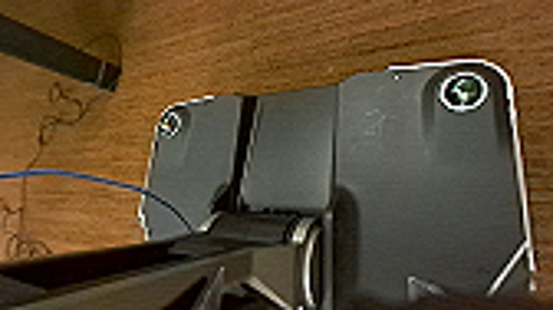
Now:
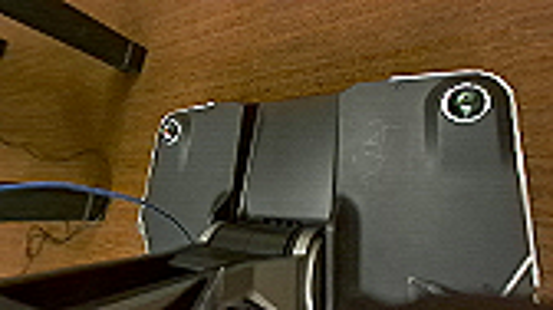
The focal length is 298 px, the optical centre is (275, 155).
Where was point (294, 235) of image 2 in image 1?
[294, 223]
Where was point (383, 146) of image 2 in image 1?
[380, 136]
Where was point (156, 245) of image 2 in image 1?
[156, 235]
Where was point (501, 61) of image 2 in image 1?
[502, 51]
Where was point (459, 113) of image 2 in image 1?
[456, 102]
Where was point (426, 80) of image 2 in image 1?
[422, 70]
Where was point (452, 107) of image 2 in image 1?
[449, 96]
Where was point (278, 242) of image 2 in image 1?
[277, 229]
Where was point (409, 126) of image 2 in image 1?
[407, 116]
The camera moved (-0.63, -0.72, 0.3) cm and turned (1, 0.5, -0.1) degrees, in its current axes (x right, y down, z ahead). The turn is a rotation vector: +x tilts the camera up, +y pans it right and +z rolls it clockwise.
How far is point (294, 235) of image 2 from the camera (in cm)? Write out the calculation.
Match in image 1: (294, 223)
Lens distortion: small
Corrected for the turn = (294, 223) rotated by (-1, -0.5, 0.1) degrees = (291, 228)
Shift in y = 228 − 235 = -7 px, too small to triangulate
Depth ≈ 38.8 cm
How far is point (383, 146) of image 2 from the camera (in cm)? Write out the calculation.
Match in image 1: (380, 136)
Lens distortion: small
Corrected for the turn = (380, 136) rotated by (-1, -0.5, 0.1) degrees = (377, 141)
Shift in x = 377 − 383 = -6 px, too small to triangulate
Depth ≈ 44.4 cm
